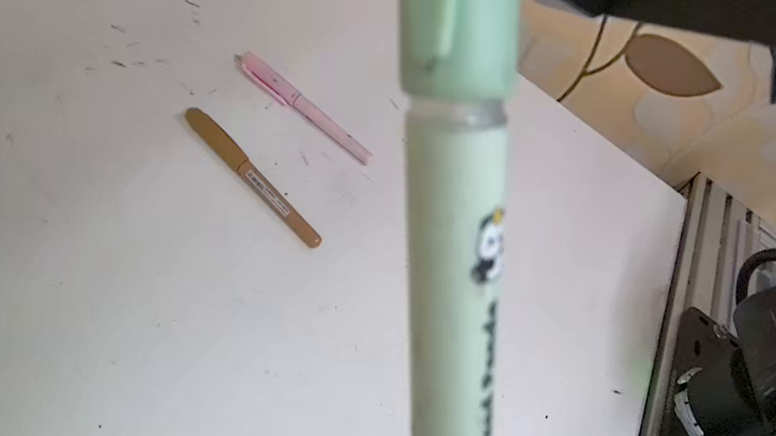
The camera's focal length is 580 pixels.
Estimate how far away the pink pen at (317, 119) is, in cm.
48.9
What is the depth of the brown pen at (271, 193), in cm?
43.4
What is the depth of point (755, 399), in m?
0.415
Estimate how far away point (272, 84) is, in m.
0.495
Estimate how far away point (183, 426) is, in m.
0.329
